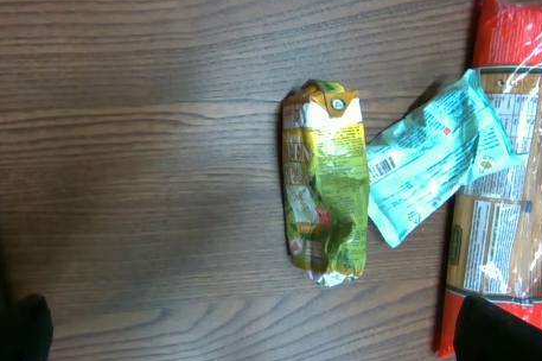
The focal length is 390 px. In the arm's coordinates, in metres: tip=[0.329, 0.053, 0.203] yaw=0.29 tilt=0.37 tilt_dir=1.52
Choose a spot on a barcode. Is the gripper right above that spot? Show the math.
Barcode: pixel (383, 166)
Where the gripper would land: (212, 193)
Offset right in the image ≈ 0.130 m
Offset up in the image ≈ 0.024 m
Image right, in the arm's axes = (cos(yaw), sin(yaw)) = (cos(0.29), sin(0.29)) = (0.958, 0.286)
Image up, in the arm's axes = (-sin(yaw), cos(yaw)) = (-0.286, 0.958)
Move = offset right * image right + offset up * image up = 0.130 * (0.958, 0.286) + 0.024 * (-0.286, 0.958) = (0.118, 0.060) m
Goal = tip + move = (0.329, 0.053) + (0.118, 0.060) = (0.447, 0.113) m
Length of the move = sqrt(0.118^2 + 0.060^2) = 0.132 m
Lined up (within 0.02 m)? 0.132 >= 0.02, so no
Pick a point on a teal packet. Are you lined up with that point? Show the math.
Teal packet: pixel (444, 147)
Where the gripper would land: (212, 193)
Offset right in the image ≈ 0.178 m
Offset up in the image ≈ 0.039 m
Image right, in the arm's axes = (cos(yaw), sin(yaw)) = (cos(0.29), sin(0.29)) = (0.958, 0.286)
Image up, in the arm's axes = (-sin(yaw), cos(yaw)) = (-0.286, 0.958)
Move = offset right * image right + offset up * image up = 0.178 * (0.958, 0.286) + 0.039 * (-0.286, 0.958) = (0.159, 0.088) m
Goal = tip + move = (0.329, 0.053) + (0.159, 0.088) = (0.488, 0.141) m
Length of the move = sqrt(0.159^2 + 0.088^2) = 0.182 m
Lined up (within 0.02 m)? 0.182 >= 0.02, so no
